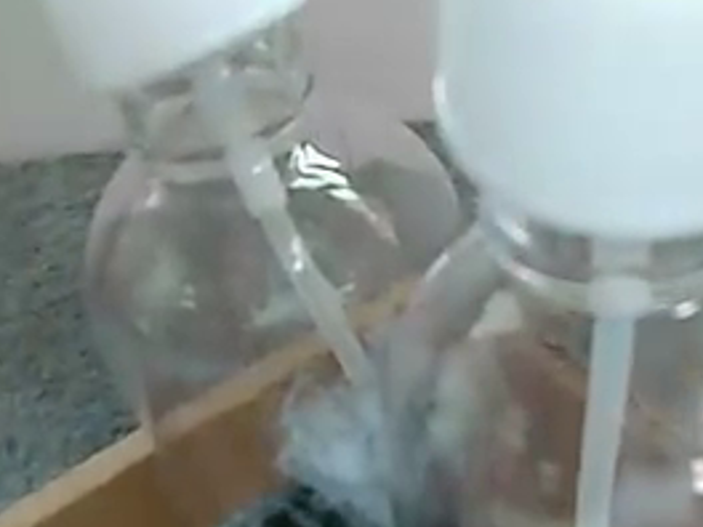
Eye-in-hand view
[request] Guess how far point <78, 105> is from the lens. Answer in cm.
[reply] 32.5 centimeters
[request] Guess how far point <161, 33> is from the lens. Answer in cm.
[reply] 10.9 centimeters
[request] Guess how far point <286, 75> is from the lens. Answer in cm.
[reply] 11.9 centimeters
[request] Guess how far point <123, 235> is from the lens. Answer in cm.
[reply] 12.8 centimeters
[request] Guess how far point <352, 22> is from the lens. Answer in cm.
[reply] 29.2 centimeters
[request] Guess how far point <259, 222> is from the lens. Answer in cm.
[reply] 12.2 centimeters
